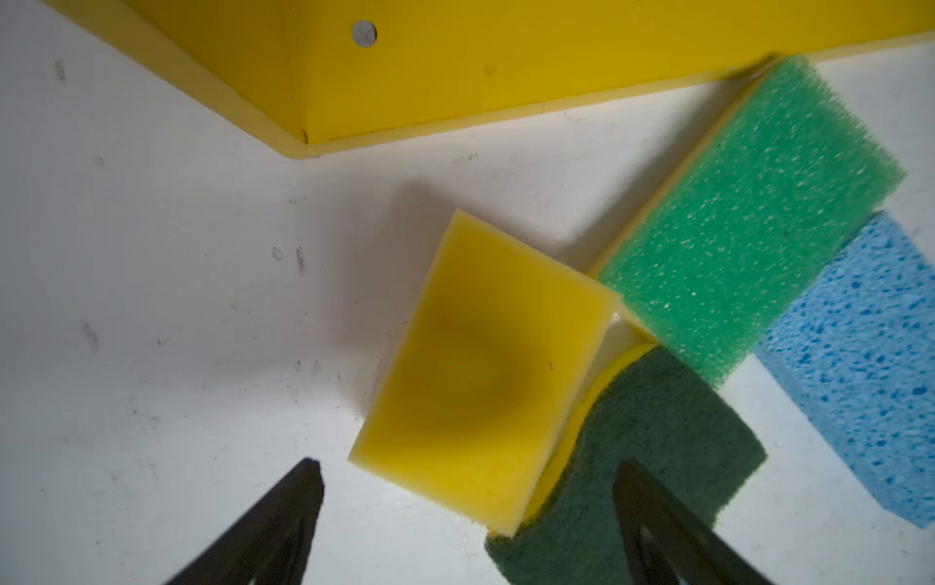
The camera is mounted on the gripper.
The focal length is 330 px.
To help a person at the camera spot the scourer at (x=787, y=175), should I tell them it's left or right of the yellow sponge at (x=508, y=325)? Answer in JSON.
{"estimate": "right"}
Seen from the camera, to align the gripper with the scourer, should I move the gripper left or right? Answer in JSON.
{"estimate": "right"}
